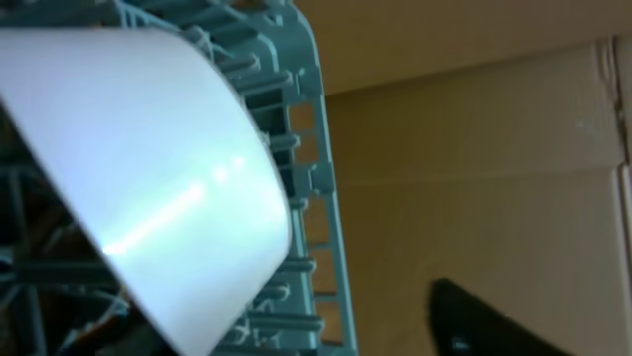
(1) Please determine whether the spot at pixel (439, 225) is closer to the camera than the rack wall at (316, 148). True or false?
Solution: false
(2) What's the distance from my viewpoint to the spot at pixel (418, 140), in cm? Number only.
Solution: 56.7
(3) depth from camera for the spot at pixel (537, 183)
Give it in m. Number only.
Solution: 0.501
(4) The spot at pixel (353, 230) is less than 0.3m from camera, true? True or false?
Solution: false
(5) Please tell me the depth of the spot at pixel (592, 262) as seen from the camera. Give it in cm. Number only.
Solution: 47.3
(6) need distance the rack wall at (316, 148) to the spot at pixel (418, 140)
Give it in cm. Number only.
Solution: 29.4
